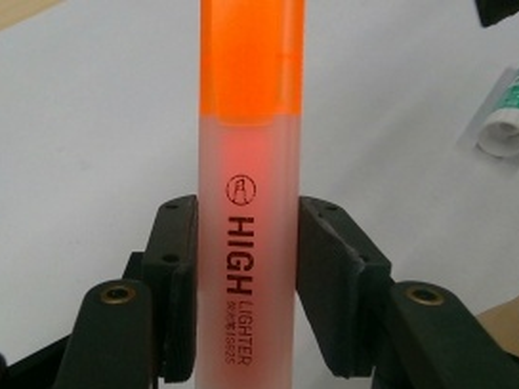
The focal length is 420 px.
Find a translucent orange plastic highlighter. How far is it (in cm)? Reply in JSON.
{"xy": [250, 29], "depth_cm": 8.0}
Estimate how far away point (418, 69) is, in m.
0.293
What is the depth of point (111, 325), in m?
0.064
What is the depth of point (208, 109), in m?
0.084
